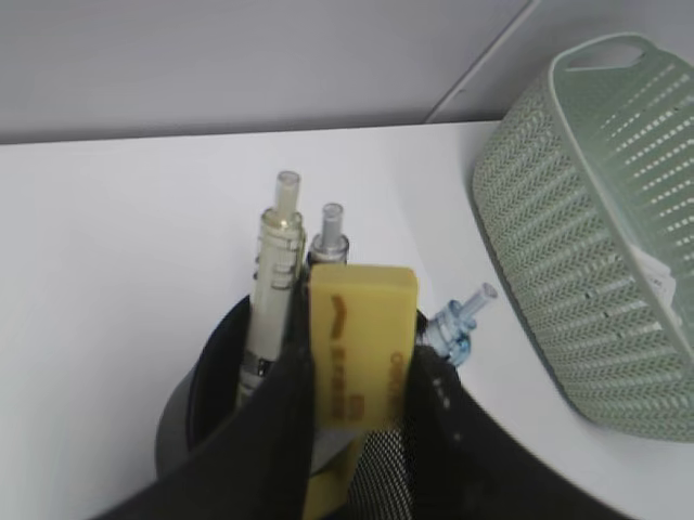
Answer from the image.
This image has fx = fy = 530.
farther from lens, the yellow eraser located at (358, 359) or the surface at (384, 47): surface at (384, 47)
